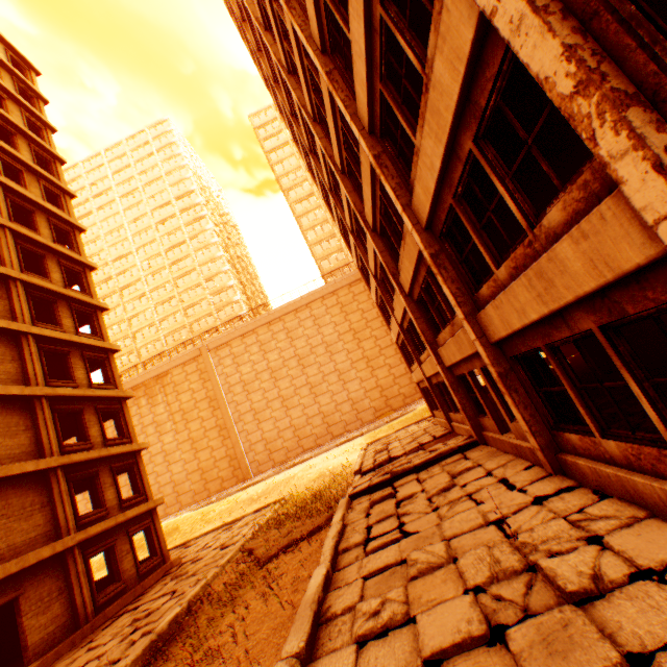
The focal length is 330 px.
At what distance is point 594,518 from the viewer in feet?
15.2

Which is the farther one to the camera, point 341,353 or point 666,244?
point 341,353

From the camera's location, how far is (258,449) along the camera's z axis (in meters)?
42.0

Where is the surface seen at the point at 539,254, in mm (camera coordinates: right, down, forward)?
(2756, -1053, 4465)

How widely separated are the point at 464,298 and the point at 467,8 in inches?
193

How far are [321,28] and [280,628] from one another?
44.7 ft

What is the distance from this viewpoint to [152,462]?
1715 inches

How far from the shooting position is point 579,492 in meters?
5.53

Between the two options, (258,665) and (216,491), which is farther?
(216,491)

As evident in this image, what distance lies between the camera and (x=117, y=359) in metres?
57.6

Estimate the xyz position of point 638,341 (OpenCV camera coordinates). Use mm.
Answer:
(10326, 265, 11297)

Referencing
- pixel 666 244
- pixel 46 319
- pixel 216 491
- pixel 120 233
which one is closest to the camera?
pixel 666 244

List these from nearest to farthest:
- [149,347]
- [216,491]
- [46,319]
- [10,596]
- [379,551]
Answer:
[379,551]
[10,596]
[46,319]
[216,491]
[149,347]

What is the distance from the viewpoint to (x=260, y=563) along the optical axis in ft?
31.9

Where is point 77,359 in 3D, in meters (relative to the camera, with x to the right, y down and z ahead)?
(-13.38, 1.34, 17.44)

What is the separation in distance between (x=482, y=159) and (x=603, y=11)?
2222 mm

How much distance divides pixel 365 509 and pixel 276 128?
6958 centimetres

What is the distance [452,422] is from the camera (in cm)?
1590

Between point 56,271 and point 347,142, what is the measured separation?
1788 centimetres

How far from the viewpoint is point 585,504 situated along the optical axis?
5105 mm

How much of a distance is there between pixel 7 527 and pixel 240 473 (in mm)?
32256

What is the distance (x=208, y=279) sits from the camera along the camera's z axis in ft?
191

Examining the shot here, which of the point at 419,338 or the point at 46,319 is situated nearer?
the point at 419,338
